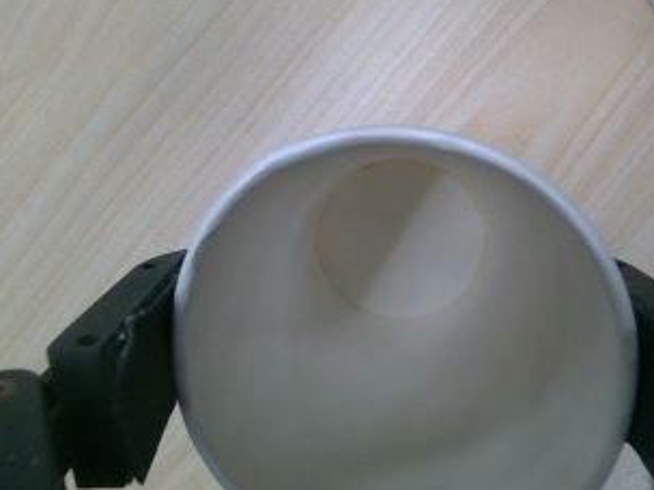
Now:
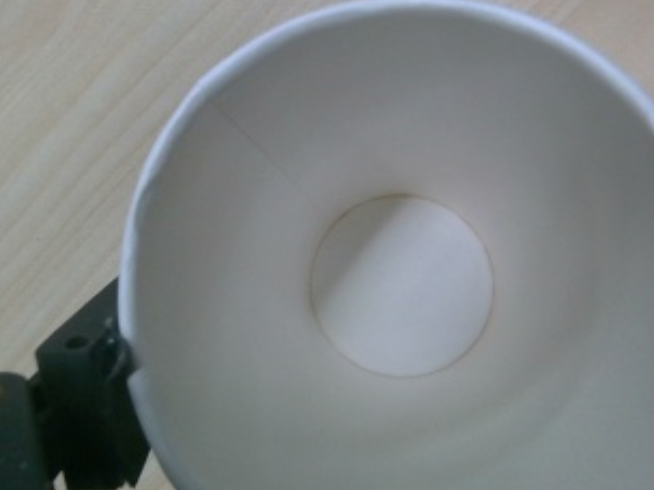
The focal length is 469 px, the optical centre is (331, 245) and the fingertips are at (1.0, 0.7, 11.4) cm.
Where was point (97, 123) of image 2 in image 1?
[106, 143]
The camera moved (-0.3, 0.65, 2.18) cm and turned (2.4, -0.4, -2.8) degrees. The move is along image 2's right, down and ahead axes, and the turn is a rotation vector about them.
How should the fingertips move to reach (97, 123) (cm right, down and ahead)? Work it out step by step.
Same point in image 1: (106, 143)
Lens distortion: small
Corrected for the turn = (106, 143) rotated by (-2.4, 0.4, 2.8) degrees = (117, 153)
Parallax in y = 153 − 123 = 30 px
Pixels from centre = 153 − 245 = -92 px
Depth = (focal length × move down − pixels from centre × move ahead) ÷ parallax = (469 × 0.65 − (-92) × 2.18) ÷ 30 = (304.85 − (-200.56)) ÷ 30 = 505.41 ÷ 30 = 16.8 cm
Right of the camera = (x − centre x) × depth ÷ focal length = (97 − 331) × 16.8 ÷ 469 = -8.4 cm
Down from the camera = (y − centre y) × depth ÷ focal length = (123 − 245) × 16.8 ÷ 469 = -4.4 cm
From the fingertips = (right, down, depth) − fingertips = (-8.4, -4.4, 16.8) − (1.0, 0.7, 11.4) = (-9.4, -5.1, 5.4) cm
Between the fingers? no
